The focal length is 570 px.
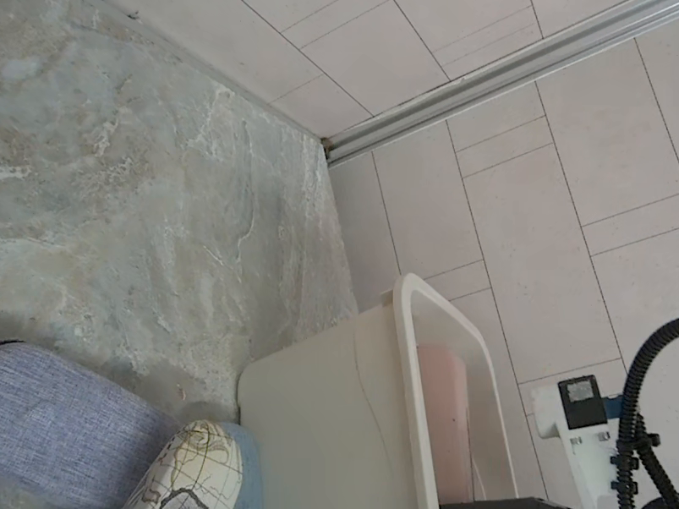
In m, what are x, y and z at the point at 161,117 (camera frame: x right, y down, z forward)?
(-0.149, -0.110, 0.499)

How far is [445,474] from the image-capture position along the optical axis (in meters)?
0.408

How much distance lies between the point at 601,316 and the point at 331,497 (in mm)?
407

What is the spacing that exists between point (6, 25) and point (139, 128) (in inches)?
4.31

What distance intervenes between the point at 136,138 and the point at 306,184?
0.260 m

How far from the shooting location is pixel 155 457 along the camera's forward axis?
0.364m

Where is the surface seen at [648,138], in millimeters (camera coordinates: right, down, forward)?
(372, -130, 639)

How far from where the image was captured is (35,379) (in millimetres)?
308

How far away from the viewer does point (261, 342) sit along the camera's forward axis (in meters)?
0.535

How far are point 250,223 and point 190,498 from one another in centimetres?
28.2

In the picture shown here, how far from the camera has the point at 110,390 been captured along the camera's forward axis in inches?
13.51

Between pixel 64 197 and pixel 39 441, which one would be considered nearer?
pixel 39 441

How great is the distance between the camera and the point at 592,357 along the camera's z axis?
0.646m

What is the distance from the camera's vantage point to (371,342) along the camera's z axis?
0.424 metres

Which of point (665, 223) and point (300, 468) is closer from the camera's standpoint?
point (300, 468)

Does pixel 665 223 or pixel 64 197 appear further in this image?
pixel 665 223

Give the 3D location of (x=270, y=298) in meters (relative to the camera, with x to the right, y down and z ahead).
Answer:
(-0.064, 0.040, 0.564)

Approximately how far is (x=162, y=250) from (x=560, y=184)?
0.480 m

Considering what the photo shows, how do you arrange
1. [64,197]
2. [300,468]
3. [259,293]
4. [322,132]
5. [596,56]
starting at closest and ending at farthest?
[64,197] < [300,468] < [259,293] < [596,56] < [322,132]

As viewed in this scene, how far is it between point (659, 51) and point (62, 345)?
681 mm

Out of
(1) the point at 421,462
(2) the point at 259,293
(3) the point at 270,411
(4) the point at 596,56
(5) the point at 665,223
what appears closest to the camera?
(1) the point at 421,462

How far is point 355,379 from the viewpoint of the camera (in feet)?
1.392

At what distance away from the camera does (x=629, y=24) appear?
652mm
